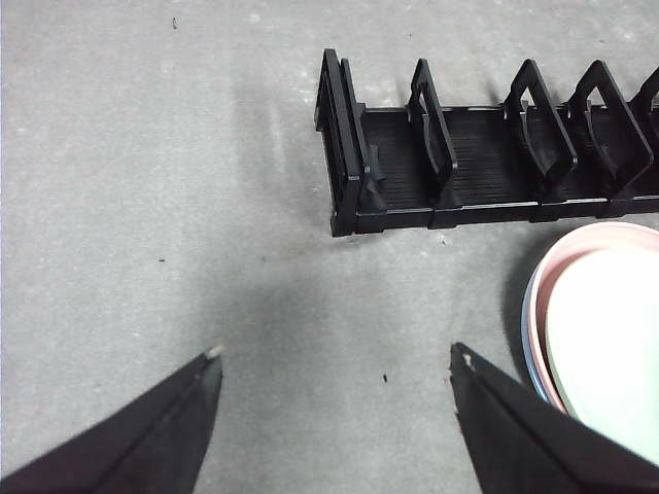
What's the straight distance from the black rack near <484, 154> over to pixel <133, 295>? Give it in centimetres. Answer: Around 31.3cm.
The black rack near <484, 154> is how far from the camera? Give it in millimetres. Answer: Around 421mm.
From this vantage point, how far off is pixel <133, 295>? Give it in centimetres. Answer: Around 32.7cm.
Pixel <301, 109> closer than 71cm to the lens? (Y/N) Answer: Y.
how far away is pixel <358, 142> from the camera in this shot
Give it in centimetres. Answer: Around 31.7cm.
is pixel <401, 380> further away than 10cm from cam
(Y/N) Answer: Y.
